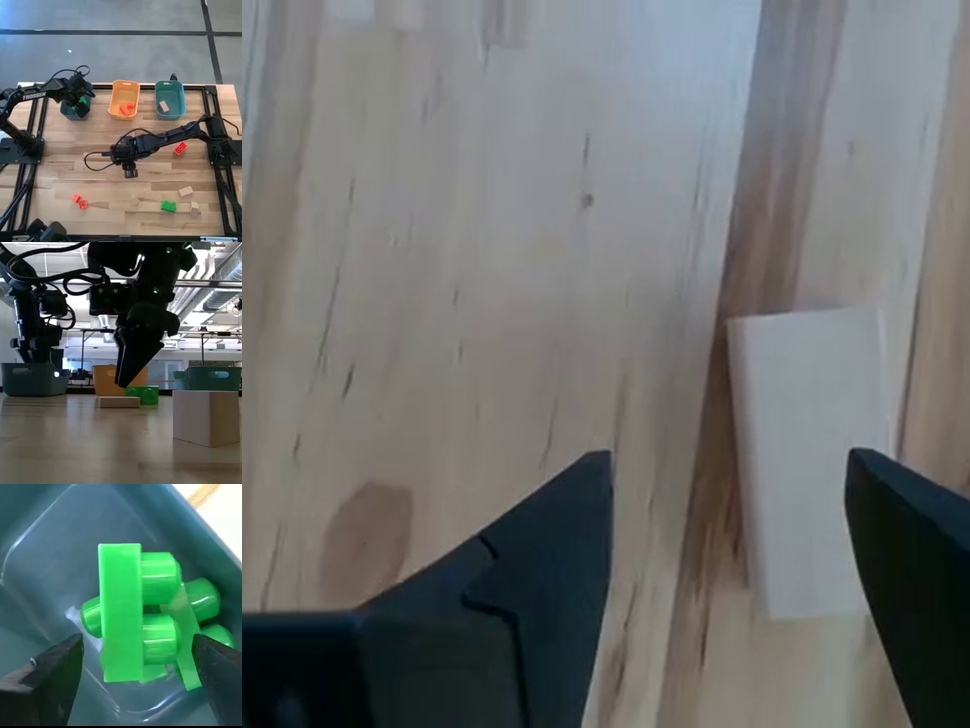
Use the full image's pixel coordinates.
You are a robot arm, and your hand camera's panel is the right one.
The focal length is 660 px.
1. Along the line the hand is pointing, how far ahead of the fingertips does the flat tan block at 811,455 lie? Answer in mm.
Estimated 21 mm.
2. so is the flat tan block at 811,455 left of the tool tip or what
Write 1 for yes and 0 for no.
0
